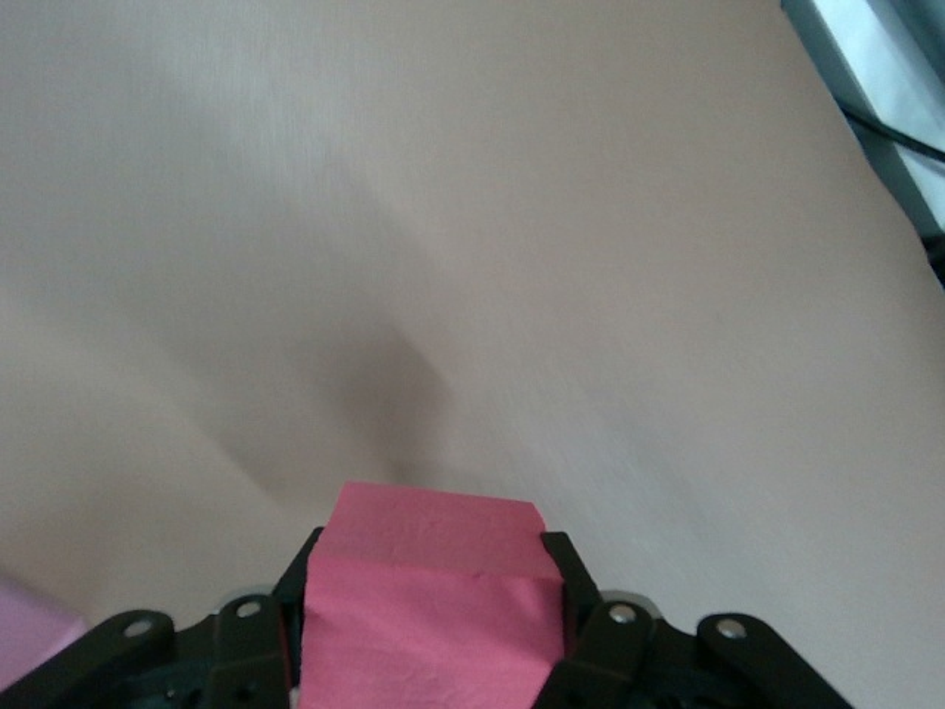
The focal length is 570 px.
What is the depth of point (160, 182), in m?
0.20
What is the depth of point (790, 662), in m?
0.10
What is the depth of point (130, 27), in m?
0.20
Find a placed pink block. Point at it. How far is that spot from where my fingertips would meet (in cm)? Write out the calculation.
Where the fingertips would meet: pixel (441, 577), depth ≈ 16.4 cm
Placed pink block: pixel (434, 587), depth ≈ 11.8 cm
Ahead = object depth - fingertip depth = 11.8 - 16.4 = -4.6 cm
Right of the fingertips ≈ 0.2 cm
Down from the fingertips ≈ -1.6 cm
Total distance = √(ahead² + right² + down²) = √((-4.6)² + 0.2² + (-1.6)²) = 4.9 cm
